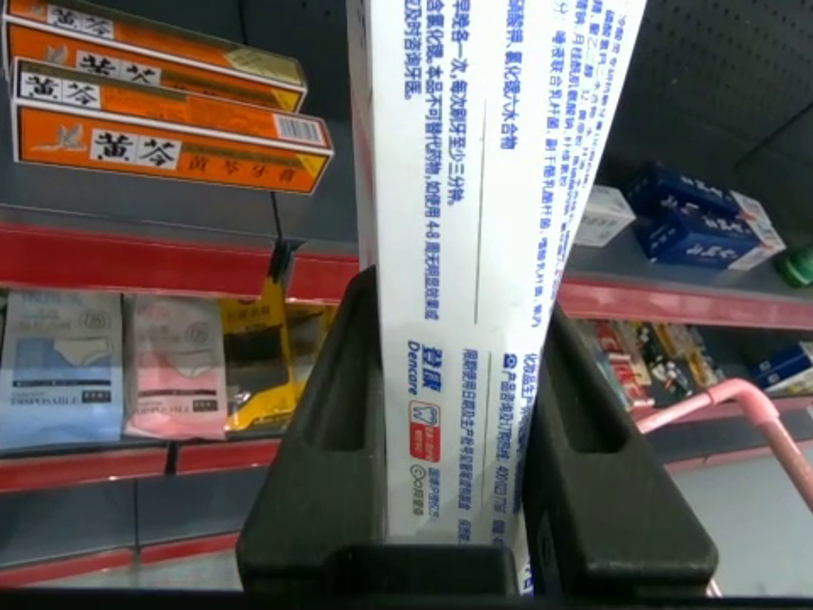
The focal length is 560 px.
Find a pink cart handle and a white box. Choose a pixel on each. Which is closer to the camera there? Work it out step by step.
Pink cart handle: at (769, 426), depth ≈ 67.4 cm
White box: at (608, 214), depth ≈ 54.3 cm
Comparison: 54.3 < 67.4
Closer to the camera: white box
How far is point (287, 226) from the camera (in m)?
0.393
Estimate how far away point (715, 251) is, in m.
0.665
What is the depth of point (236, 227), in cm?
37.2
